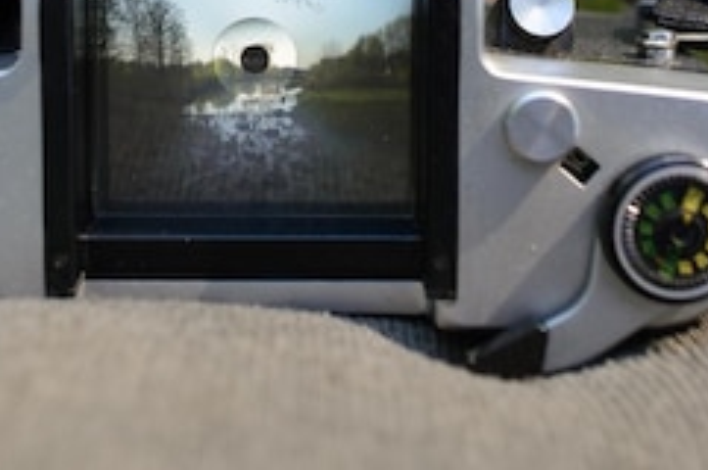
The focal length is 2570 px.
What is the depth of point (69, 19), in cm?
39.8
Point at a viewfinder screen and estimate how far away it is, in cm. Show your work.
Location: (251, 51)
Endpoints: (86, 57), (412, 48)
Span in pixels = sqrt((412 - 86)**2 + (57 - 48)**2) = 326 px
Physical span ~ 5.1 cm
Depth = focal length * physical span / span in pixels = 2570 * 5.1 / 326 = 40.2 cm
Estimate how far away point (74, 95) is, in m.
0.400
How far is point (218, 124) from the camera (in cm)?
40.6
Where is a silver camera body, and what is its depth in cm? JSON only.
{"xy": [259, 118], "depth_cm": 40.6}
